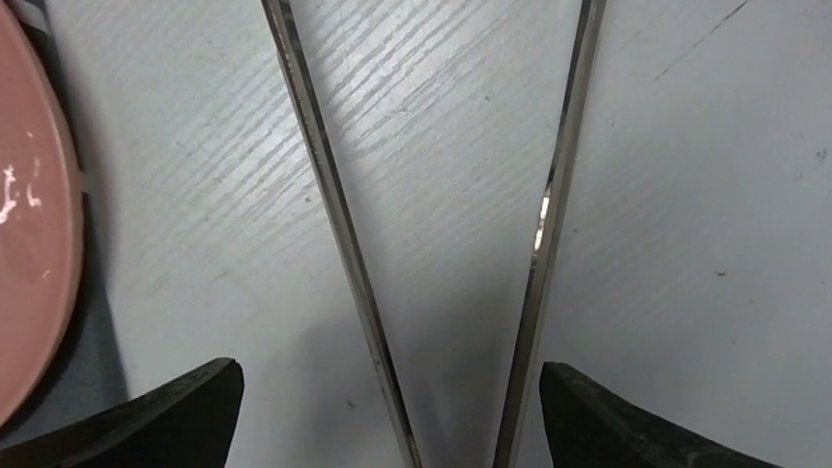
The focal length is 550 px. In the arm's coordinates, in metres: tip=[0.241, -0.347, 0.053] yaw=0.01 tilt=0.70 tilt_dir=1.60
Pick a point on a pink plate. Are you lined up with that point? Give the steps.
Pink plate: pixel (24, 192)
Spot straight below the gripper: (395, 338)
Gap right in the picture ≈ -0.118 m
Gap up in the picture ≈ 0.049 m
Picture right, in the arm's axes = (cos(yaw), sin(yaw)) = (cos(0.01), sin(0.01)) = (1.000, 0.010)
Picture up, in the arm's axes = (-sin(yaw), cos(yaw)) = (-0.010, 1.000)
Move = gap right × picture right + gap up × picture up = -0.118 × (1.000, 0.010) + 0.049 × (-0.010, 1.000) = (-0.118, 0.048) m
Target = tip + move = (0.241, -0.347) + (-0.118, 0.048) = (0.123, -0.299) m
Distance to move = √((-0.118)² + 0.048²) = 0.127 m
Lined up (within 0.02 m)? 0.127 ≥ 0.02, so no
